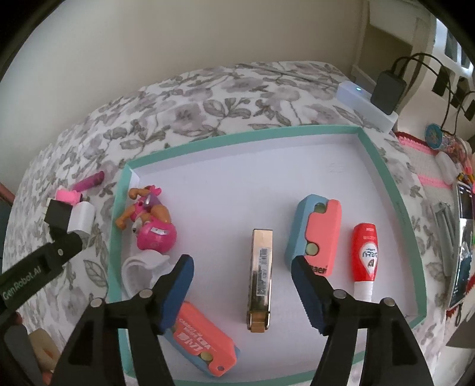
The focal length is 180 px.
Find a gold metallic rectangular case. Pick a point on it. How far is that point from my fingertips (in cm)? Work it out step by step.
Where the fingertips would meet: pixel (242, 259), depth ~ 12.9 cm
Gold metallic rectangular case: pixel (260, 276), depth ~ 13.0 cm
Forward = object depth - fingertip depth = 13.0 - 12.9 = 0.1 cm
Right of the fingertips ~ 1.4 cm
Down from the fingertips ~ 1.4 cm
Straight-line distance = sqrt(forward**2 + right**2 + down**2) = sqrt(0.1**2 + 1.4**2 + 1.4**2) = 2.0 cm
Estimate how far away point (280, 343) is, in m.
0.123
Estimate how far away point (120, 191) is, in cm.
17.2
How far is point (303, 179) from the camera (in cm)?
18.5
